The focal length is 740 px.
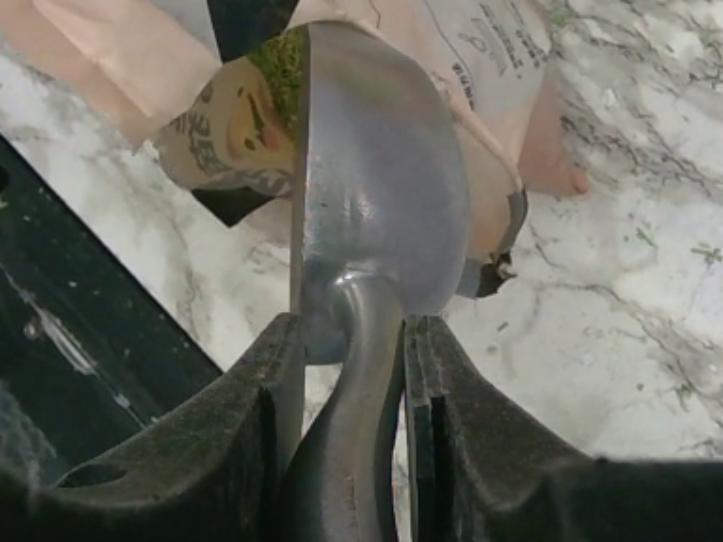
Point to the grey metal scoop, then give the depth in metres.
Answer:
(369, 175), 0.157 metres

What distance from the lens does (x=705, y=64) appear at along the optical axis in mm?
373

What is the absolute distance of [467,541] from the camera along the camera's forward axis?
0.06 metres

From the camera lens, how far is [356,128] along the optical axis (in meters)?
0.16

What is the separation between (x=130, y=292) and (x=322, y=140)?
366 mm

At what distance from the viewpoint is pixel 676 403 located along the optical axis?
15.35 inches

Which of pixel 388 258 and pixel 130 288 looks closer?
pixel 388 258

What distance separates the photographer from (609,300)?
39.7 cm

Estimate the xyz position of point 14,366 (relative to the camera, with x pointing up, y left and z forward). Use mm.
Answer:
(-65, 238, 519)

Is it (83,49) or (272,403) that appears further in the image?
(83,49)

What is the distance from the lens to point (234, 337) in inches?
18.44

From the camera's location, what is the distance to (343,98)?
162mm

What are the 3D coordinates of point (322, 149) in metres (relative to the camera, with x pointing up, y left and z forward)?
(0.025, 0.008, 0.155)

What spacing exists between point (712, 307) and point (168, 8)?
310mm

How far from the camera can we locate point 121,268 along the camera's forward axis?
19.32 inches

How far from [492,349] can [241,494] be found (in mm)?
350

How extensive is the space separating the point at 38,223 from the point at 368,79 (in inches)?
15.94

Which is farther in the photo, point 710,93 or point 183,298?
point 183,298
